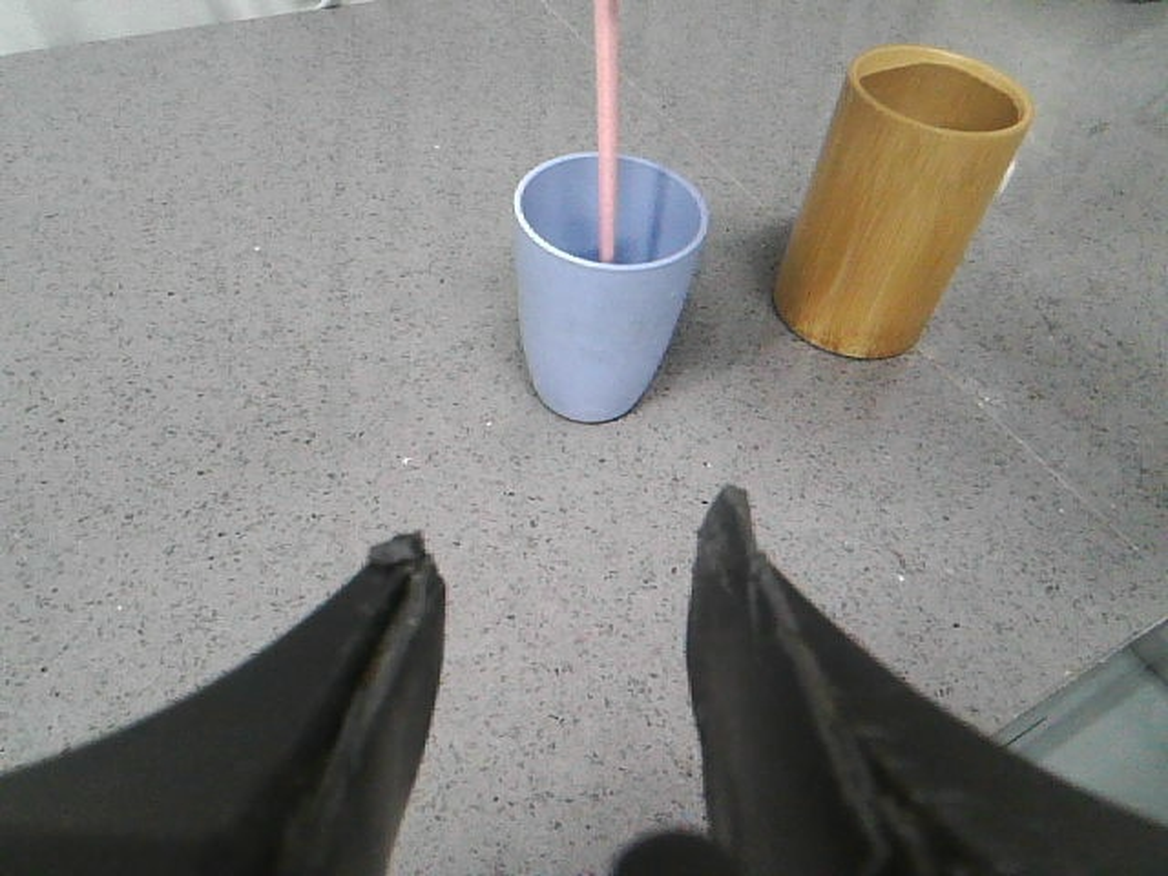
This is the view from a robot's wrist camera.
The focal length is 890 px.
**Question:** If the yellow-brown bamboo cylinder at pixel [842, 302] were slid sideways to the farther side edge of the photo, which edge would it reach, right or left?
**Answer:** left

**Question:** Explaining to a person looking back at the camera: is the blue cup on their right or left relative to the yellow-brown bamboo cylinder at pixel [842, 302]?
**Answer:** right

